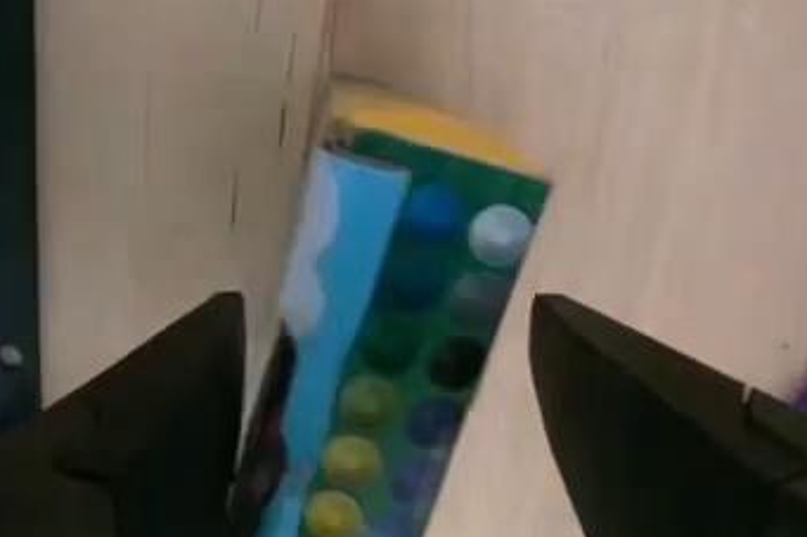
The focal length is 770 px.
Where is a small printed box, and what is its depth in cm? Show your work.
Location: (424, 197)
Endpoints: (277, 347), (468, 411)
Apparent span = sqrt((468 - 277)**2 + (411 - 347)**2) = 201 px
True span ~ 2.4 cm
Depth = focal length * true span / apparent span = 770 * 2.4 / 201 = 9.2 cm
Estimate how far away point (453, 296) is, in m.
0.089
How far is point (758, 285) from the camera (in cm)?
18.5
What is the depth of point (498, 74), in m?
0.178
